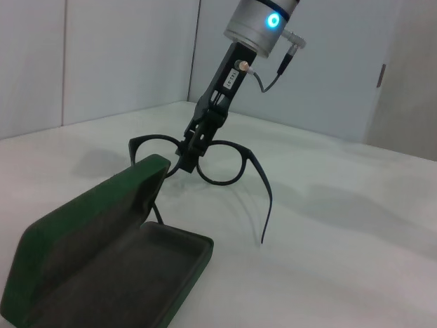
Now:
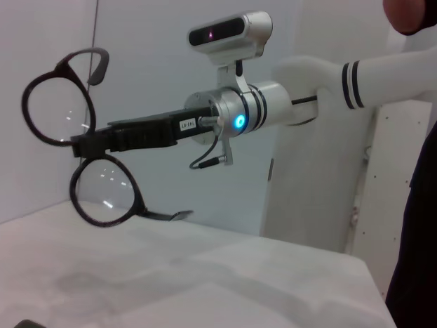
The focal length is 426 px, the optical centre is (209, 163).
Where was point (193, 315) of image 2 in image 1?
[289, 192]
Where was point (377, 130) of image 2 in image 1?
out of view
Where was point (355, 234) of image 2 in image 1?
out of view
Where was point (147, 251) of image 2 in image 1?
[250, 143]
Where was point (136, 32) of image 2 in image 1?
out of view
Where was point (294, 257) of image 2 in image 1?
[397, 163]
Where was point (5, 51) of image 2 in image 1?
out of view
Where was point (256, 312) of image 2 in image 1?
[349, 198]
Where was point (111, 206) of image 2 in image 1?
hidden
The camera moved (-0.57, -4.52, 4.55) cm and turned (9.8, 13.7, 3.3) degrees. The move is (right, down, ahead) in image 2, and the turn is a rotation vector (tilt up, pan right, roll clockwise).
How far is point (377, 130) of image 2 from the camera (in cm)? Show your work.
Match in image 1: out of view, so can't triangulate
Depth ~ 178.2 cm
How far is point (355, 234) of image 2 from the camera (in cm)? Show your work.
Match in image 1: out of view, so can't triangulate
Depth ~ 186.7 cm
